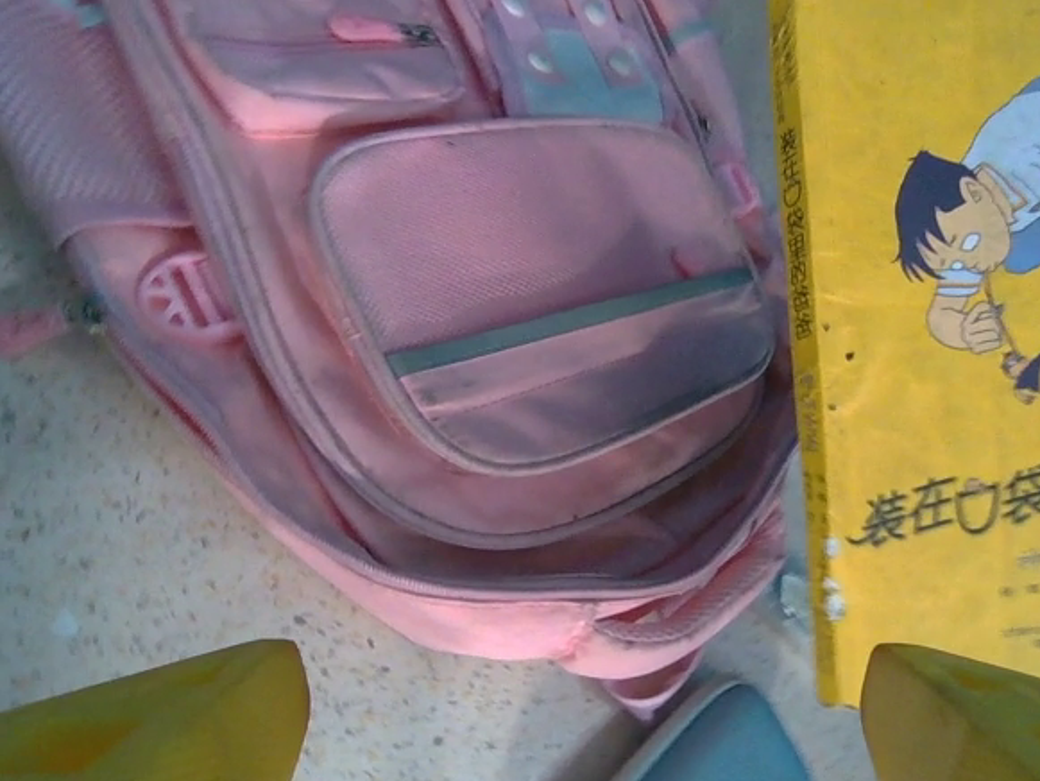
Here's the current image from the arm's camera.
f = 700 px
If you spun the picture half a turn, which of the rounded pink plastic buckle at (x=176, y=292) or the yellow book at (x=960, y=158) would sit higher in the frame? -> the rounded pink plastic buckle
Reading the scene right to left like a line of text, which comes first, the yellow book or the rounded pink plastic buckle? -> the yellow book
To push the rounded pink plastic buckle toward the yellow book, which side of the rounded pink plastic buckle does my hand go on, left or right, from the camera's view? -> left
